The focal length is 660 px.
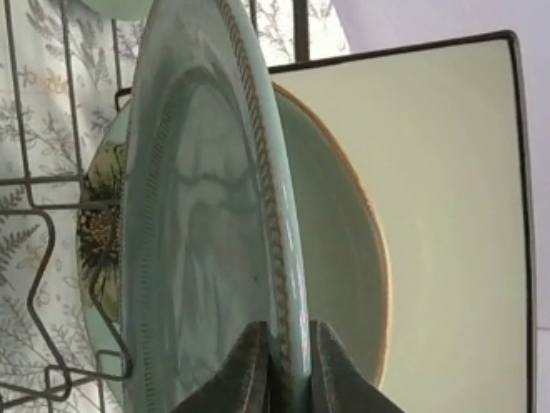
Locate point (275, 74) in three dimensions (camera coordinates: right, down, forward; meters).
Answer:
(0.001, -0.065, 0.330)

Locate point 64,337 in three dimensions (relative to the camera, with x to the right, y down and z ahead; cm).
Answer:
(-11.9, 7.4, 36.8)

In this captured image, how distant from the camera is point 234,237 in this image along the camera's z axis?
0.183 m

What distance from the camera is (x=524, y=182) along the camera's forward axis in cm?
27.2

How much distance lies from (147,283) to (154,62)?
80 millimetres

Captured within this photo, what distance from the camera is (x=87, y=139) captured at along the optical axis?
384 millimetres

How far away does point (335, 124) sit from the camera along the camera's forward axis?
1.028ft

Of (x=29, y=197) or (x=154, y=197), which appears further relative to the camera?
(x=29, y=197)

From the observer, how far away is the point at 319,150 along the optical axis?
0.241 meters

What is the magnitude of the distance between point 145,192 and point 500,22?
0.397 meters

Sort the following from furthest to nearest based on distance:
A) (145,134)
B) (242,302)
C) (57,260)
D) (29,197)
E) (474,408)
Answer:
1. (57,260)
2. (29,197)
3. (474,408)
4. (145,134)
5. (242,302)

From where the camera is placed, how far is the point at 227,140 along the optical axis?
182 millimetres

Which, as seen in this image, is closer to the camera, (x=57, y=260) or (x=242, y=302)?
(x=242, y=302)

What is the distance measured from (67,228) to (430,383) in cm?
21.5

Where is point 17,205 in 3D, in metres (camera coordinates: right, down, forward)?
(-0.136, 0.000, 0.351)

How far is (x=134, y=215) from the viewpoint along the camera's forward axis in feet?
0.804

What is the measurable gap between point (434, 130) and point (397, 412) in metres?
0.215

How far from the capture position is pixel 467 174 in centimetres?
28.2

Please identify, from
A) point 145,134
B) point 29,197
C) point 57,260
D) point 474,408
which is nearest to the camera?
point 145,134

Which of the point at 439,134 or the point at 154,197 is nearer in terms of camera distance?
the point at 154,197

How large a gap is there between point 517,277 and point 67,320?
0.243 metres

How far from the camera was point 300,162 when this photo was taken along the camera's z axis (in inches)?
9.76

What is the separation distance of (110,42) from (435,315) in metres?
0.248
